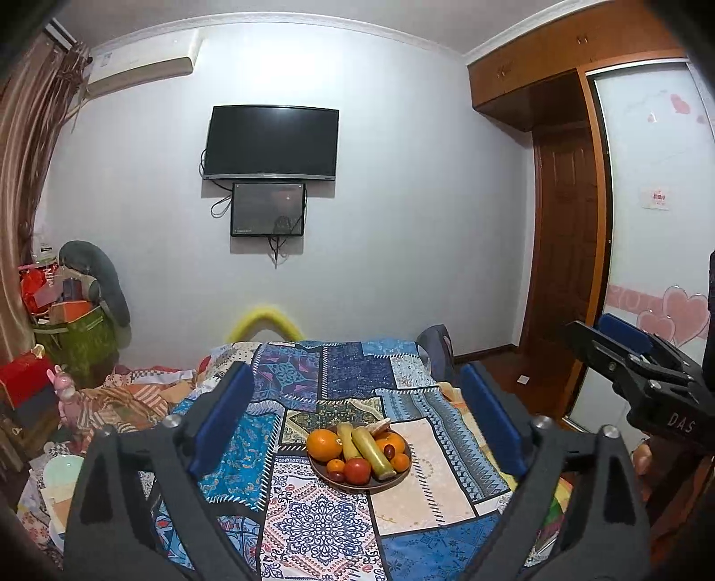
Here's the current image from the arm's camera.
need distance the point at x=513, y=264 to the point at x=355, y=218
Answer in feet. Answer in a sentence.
It comes to 4.7 feet.
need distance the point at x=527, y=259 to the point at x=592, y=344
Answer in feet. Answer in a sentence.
It comes to 7.8 feet.
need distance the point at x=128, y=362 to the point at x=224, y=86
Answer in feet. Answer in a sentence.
It comes to 6.0 feet.
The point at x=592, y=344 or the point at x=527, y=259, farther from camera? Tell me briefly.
Probably the point at x=527, y=259.
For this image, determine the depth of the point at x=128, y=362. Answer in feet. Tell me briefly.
Maybe 4.1 feet.
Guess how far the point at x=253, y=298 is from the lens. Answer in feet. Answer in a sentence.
That's 4.9 feet.
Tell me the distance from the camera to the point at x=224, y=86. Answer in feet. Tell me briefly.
Depth: 3.8 feet.
